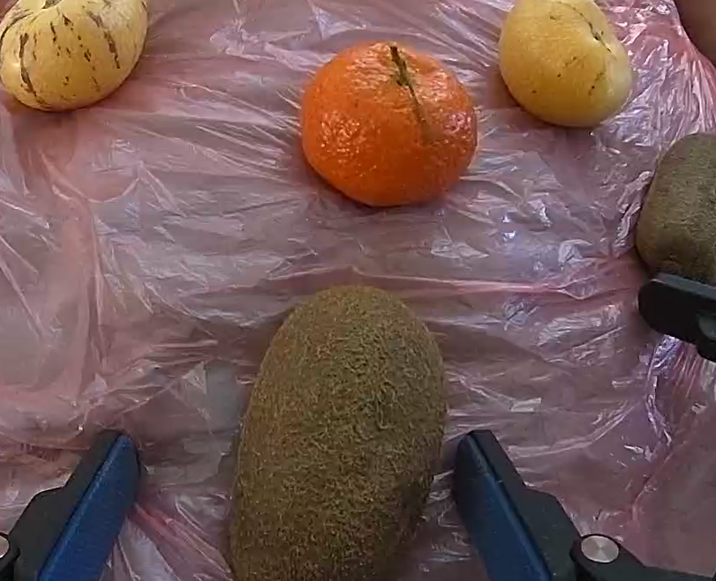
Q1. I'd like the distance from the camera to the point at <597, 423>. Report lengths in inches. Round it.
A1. 5

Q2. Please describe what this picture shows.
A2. Several fruits, including fuzzy brown kiwis, an orange citrus fruit and yellow fruits with dark markings, lie on thin pinkish plastic, with gripper fingers visible at the lower edge.

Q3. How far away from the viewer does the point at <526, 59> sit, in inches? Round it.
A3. 6

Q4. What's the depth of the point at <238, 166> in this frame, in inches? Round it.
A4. 6

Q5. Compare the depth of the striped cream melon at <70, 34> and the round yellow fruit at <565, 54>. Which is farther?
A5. round yellow fruit

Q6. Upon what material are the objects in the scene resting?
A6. A pinkish plastic sheet

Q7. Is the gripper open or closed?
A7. It is open.

